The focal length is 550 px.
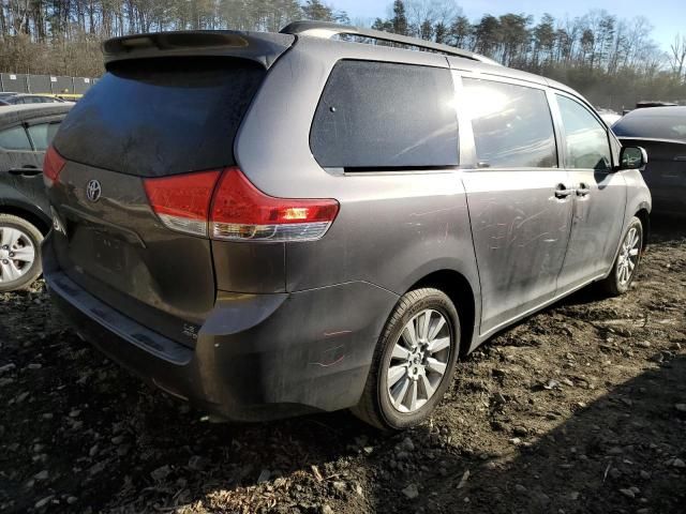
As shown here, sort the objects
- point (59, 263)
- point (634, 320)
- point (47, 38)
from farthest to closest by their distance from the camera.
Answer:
point (47, 38), point (634, 320), point (59, 263)

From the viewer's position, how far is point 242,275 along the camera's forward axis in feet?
6.30

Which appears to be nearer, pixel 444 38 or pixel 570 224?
pixel 570 224

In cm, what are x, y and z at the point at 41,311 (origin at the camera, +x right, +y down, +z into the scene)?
(-224, 40, 406)

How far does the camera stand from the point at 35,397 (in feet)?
9.61

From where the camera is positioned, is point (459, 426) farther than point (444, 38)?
No

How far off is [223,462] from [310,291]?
1.03m

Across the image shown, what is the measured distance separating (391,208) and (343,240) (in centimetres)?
31

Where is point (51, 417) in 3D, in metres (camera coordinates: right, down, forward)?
(-1.47, 0.81, 2.78)

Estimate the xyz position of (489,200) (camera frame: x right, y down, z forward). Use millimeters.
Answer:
(751, -289, 2812)

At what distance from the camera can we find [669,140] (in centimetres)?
714

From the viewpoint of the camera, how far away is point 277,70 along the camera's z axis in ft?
6.77

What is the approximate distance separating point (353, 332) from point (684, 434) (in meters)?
1.88

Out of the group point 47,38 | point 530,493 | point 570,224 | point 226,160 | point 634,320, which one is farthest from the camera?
point 47,38

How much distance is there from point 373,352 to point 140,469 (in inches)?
45.8

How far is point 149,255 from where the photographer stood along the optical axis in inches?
84.2

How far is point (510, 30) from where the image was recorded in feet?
240

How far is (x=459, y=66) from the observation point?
2.85 meters

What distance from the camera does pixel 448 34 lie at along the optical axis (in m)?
64.4

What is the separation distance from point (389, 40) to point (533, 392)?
82.9 inches

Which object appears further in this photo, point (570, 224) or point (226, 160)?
point (570, 224)

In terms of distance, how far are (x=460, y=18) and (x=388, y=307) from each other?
73.0 m

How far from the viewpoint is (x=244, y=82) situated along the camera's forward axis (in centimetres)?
206
